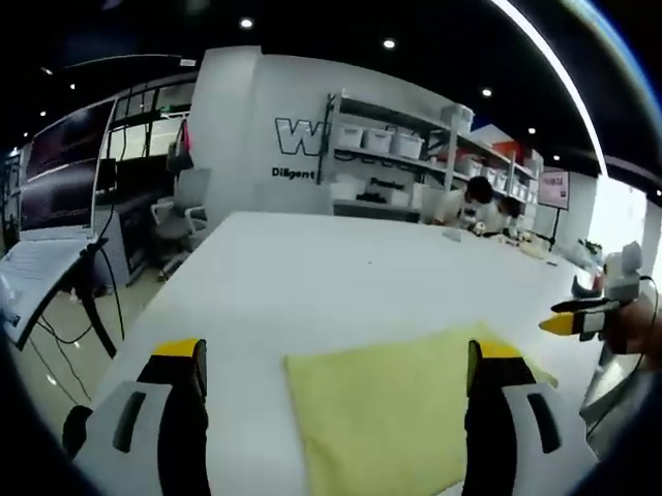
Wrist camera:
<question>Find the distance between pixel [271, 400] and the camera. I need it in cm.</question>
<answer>18.6 centimetres</answer>
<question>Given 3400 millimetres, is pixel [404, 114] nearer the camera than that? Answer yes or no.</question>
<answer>yes</answer>
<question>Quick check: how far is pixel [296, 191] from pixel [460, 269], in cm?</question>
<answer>91.7 centimetres</answer>
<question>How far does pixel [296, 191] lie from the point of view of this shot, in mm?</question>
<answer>1180 millimetres</answer>
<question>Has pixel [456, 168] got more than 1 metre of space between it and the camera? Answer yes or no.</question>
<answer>yes</answer>
